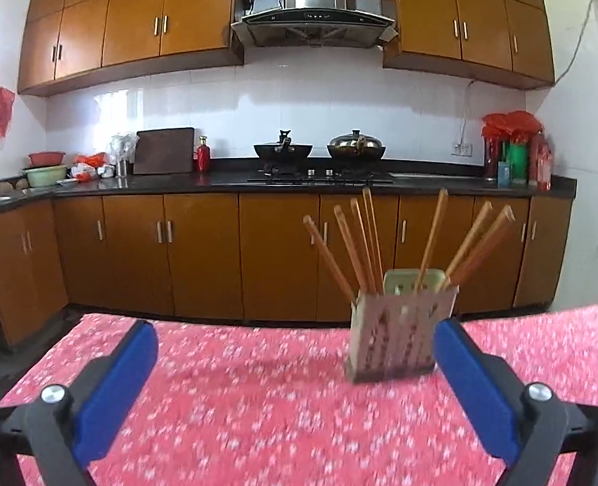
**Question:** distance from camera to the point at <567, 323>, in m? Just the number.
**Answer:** 0.53

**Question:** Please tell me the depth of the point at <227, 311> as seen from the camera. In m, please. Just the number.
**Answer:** 1.71

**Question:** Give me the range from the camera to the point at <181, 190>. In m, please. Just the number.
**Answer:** 1.54

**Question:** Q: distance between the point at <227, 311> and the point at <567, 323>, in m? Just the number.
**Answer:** 1.53

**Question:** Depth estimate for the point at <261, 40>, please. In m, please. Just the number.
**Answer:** 1.71

